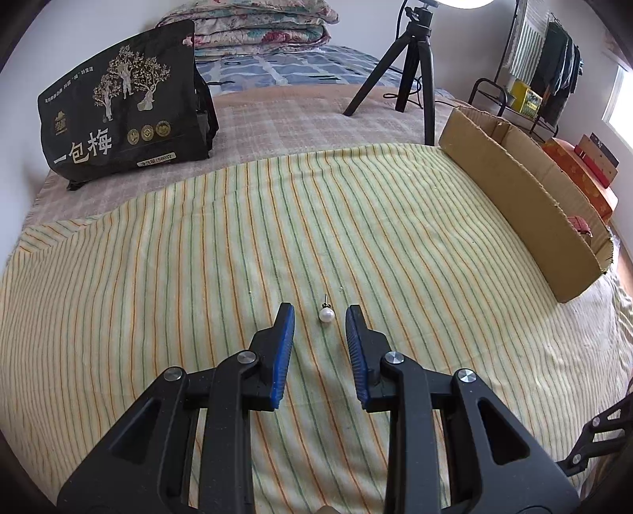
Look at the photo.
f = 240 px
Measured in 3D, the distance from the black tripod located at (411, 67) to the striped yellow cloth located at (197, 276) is 37.9 centimetres.
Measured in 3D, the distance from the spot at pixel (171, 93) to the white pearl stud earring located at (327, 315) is 22.7 centimetres.
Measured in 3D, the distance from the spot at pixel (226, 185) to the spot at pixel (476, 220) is 23.2 centimetres.
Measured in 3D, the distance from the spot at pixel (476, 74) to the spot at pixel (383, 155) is 231.0 centimetres.
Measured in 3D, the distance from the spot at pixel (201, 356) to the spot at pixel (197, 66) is 95.6 centimetres.
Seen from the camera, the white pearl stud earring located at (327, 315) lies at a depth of 13.1 centimetres.
